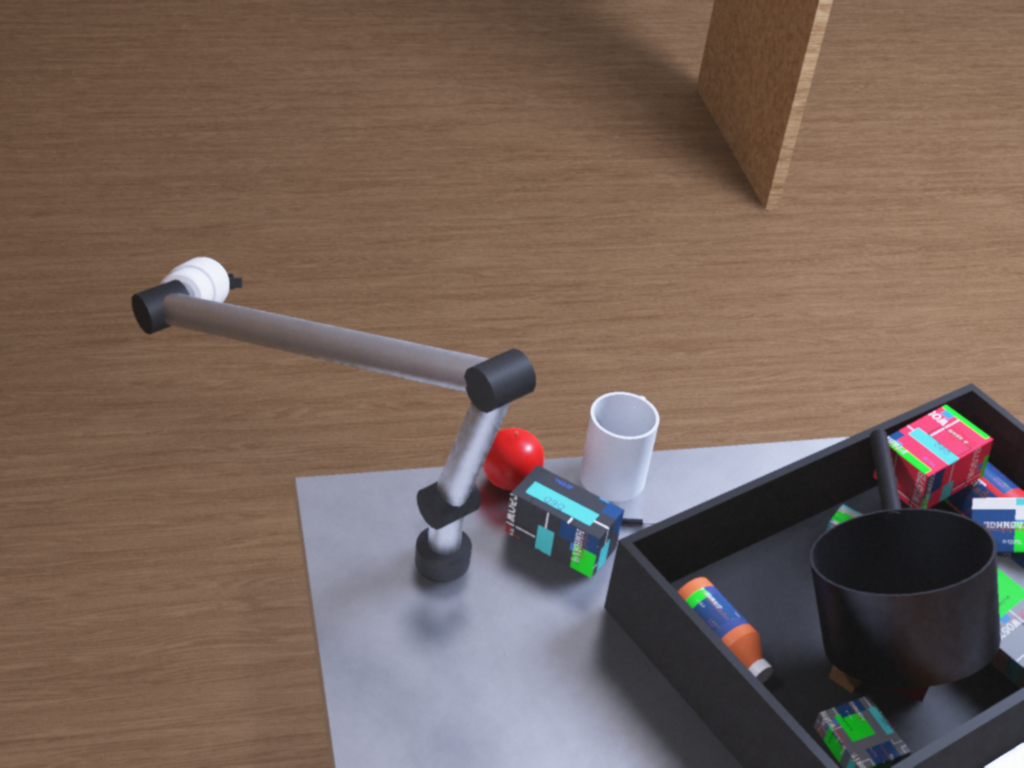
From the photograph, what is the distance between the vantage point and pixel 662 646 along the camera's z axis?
5.622 feet

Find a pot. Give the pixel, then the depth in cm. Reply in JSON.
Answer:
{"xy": [906, 564], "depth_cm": 175.2}

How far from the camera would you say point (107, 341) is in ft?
10.00

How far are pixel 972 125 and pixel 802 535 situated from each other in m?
2.50

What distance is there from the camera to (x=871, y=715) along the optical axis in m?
1.68

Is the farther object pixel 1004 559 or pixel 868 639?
pixel 1004 559

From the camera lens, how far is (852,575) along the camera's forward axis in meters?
1.75

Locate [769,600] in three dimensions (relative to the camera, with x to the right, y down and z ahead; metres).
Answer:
(0.317, 0.266, 1.833)

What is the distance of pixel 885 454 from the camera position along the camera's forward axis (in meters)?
1.83

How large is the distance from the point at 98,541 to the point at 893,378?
168.3 cm

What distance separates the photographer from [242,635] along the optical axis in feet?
8.27

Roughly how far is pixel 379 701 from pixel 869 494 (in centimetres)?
73.7

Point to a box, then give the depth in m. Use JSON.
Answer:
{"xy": [861, 735], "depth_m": 1.660}

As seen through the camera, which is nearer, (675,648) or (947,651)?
(947,651)

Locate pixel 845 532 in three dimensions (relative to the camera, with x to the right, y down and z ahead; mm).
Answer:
(387, 172, 1730)

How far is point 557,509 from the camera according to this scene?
181.8 centimetres

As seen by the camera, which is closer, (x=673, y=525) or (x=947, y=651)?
(x=947, y=651)

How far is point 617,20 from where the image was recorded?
4.33 metres

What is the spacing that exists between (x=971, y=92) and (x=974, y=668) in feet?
9.73
